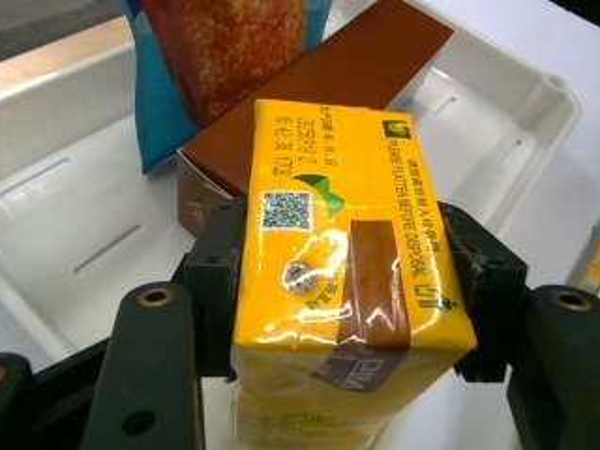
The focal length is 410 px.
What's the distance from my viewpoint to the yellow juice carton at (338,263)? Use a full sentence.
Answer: The camera is separated from the yellow juice carton at (338,263) by 7.4 cm.
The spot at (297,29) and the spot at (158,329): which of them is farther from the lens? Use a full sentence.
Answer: Measured from the camera, the farther of the spot at (297,29) and the spot at (158,329) is the spot at (297,29).
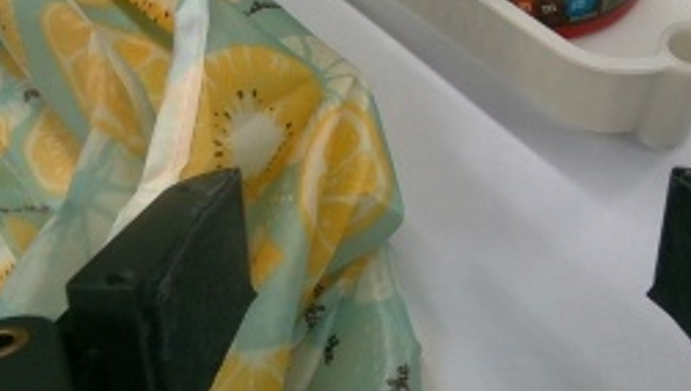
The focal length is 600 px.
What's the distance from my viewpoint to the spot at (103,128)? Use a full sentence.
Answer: The camera is separated from the spot at (103,128) by 12.9 cm.
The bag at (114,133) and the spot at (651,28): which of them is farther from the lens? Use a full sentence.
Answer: Measured from the camera, the farther of the bag at (114,133) and the spot at (651,28) is the spot at (651,28).
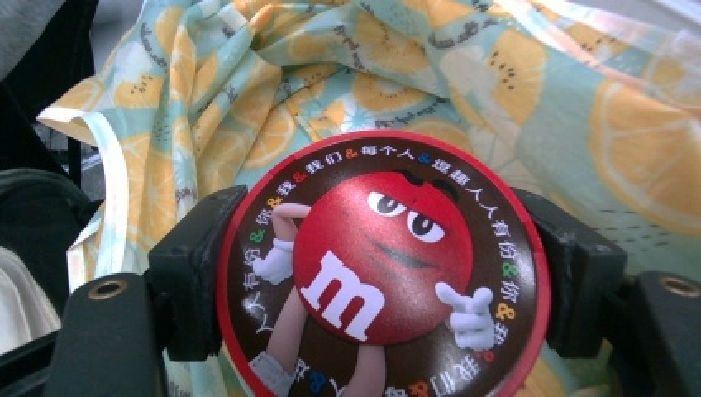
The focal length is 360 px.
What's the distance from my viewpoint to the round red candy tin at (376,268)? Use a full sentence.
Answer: The camera is separated from the round red candy tin at (376,268) by 7.2 cm.
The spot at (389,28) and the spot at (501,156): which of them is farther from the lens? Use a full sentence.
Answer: Measured from the camera, the farther of the spot at (389,28) and the spot at (501,156) is the spot at (389,28).
